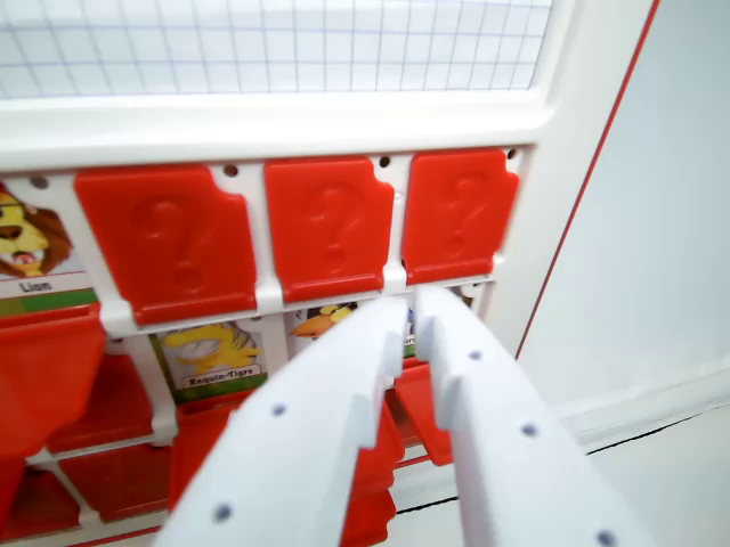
How far does pixel (318,154) sit from the lion card near (26,245)? Use mm. Format: JSON
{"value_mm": 60}
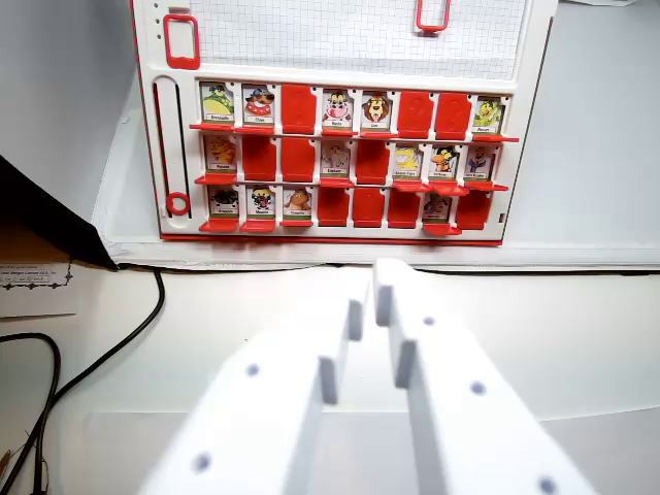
How far does the white tabletop near (578,330) sit from the red game board near (330,155)? Use mm. Format: JSON
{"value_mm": 275}
